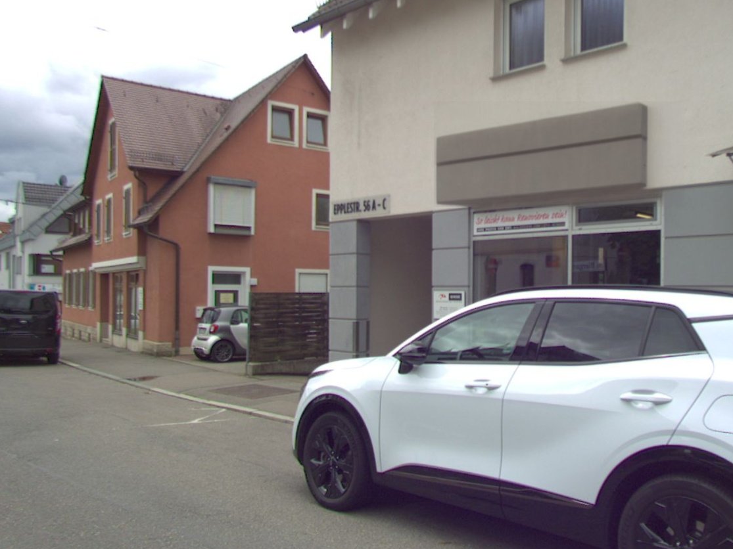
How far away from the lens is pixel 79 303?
32.0 metres

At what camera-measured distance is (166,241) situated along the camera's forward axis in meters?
20.4

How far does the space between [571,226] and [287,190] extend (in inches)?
612

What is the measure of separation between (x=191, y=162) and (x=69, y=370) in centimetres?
827

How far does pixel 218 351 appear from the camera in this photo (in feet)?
60.4

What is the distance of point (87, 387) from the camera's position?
13231 millimetres

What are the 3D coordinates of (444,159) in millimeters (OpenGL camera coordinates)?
(1180, 1675, -9750)

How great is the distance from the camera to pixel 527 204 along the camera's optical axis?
28.4 ft

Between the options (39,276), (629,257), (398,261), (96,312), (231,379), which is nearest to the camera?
(398,261)

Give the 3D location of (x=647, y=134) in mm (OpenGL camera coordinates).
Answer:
(3252, 1575, -7308)

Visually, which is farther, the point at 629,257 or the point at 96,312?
the point at 96,312

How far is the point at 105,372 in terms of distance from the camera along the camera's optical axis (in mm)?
15903

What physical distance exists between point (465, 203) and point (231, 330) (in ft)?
35.1

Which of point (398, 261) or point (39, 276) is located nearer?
point (398, 261)

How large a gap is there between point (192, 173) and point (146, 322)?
489 cm

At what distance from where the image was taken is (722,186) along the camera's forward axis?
6757 mm

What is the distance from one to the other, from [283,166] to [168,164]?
3.60 m

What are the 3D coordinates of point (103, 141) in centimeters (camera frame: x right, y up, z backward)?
(-994, 495, -2654)

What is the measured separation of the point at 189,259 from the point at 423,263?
10.5m

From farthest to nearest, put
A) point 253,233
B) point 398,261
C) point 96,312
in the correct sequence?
1. point 96,312
2. point 253,233
3. point 398,261

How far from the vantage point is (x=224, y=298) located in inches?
856

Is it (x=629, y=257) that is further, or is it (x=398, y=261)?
(x=629, y=257)

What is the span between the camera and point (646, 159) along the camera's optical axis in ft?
23.8
